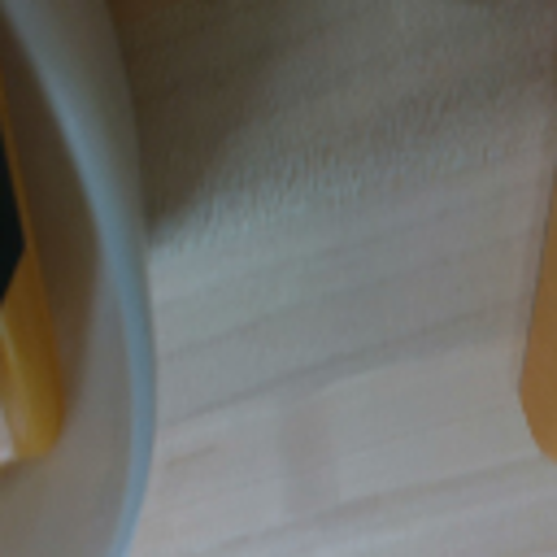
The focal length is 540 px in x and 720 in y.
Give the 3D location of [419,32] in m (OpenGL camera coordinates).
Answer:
(0.026, 0.033, -0.099)

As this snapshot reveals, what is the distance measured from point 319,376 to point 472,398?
4.0 cm

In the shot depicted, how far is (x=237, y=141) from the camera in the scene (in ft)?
0.35

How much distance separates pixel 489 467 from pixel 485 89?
8.6 centimetres

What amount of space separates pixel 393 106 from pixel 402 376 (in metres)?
0.06

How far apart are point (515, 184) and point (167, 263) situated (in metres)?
0.08

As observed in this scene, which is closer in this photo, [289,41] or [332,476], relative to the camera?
[289,41]

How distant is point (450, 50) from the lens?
10.1 cm

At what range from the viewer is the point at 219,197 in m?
0.11

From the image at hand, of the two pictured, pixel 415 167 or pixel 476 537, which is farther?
pixel 476 537

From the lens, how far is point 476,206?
0.379ft

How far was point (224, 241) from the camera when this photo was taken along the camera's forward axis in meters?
0.12

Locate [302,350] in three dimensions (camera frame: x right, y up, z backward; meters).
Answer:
(0.006, -0.014, -0.133)

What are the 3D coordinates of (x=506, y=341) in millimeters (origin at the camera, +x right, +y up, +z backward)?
(56, -12, -133)

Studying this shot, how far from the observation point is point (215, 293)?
124mm

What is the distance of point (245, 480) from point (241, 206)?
0.07 metres

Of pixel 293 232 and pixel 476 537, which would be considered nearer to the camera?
pixel 293 232

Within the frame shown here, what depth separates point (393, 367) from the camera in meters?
0.14

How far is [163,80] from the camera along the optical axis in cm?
10.1

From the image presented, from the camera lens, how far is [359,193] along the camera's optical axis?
0.372 ft
